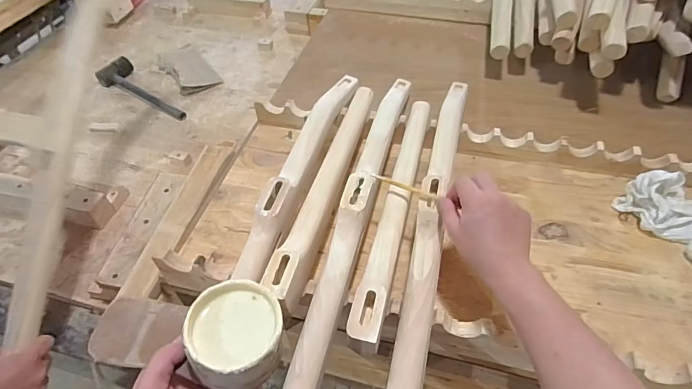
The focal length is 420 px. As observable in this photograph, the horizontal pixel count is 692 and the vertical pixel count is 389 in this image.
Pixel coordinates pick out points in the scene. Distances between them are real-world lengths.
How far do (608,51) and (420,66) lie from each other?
0.36 meters

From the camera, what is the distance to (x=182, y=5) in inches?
57.06

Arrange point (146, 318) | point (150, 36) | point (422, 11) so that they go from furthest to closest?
1. point (150, 36)
2. point (422, 11)
3. point (146, 318)

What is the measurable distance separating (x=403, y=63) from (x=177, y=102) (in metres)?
0.61

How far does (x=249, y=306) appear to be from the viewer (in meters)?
0.36

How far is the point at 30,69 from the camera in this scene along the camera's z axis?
127.2cm

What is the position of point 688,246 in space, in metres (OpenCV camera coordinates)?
(0.449, 0.069, 0.553)

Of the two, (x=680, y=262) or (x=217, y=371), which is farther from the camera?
(x=680, y=262)

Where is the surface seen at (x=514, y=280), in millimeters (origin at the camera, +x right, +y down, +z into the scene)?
(158, 81, 395)

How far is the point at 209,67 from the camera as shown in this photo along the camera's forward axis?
4.021 feet

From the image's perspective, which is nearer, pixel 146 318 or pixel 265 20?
pixel 146 318

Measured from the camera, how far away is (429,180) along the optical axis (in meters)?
0.54

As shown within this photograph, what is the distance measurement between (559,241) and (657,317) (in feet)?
0.45

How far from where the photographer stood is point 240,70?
1.21 metres

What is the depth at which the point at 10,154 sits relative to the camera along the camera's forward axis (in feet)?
3.31

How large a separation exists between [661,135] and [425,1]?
588 millimetres

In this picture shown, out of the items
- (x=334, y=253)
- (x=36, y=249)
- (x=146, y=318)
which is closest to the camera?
(x=146, y=318)

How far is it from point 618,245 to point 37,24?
1829 millimetres

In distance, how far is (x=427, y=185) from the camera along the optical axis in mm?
537

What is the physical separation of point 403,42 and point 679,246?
0.68 meters

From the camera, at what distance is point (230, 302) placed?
0.37 m

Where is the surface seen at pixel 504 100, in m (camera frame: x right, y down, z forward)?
(0.311, -0.186, 0.828)

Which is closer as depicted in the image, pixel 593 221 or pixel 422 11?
pixel 593 221
